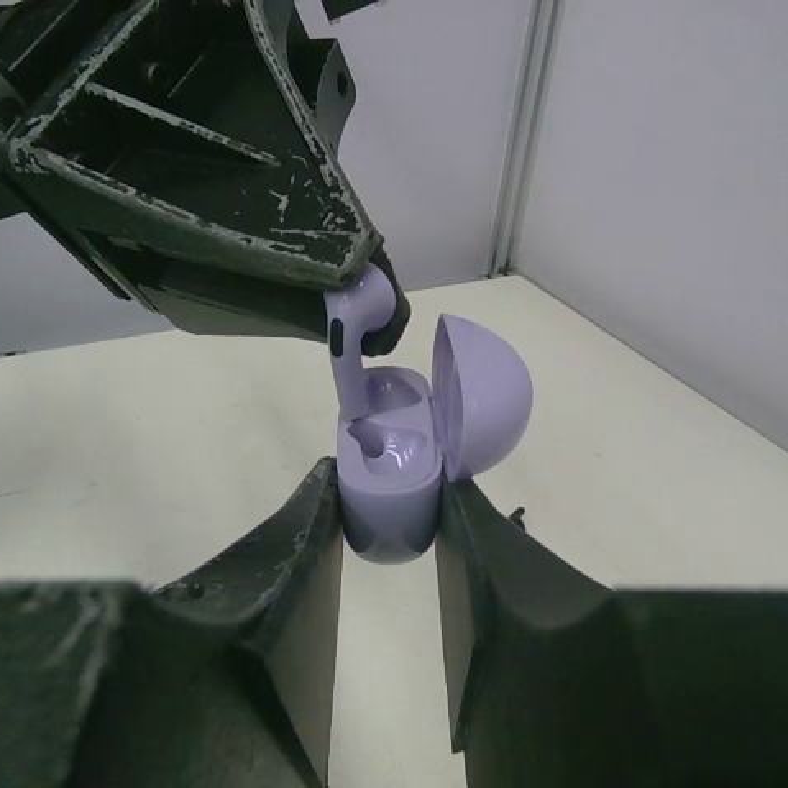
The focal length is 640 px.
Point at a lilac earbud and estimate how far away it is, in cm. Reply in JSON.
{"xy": [360, 311], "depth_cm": 12.3}
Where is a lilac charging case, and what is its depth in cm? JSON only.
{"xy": [455, 427], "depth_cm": 12.0}
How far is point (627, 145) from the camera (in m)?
0.711
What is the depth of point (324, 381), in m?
0.626
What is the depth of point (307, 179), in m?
0.129
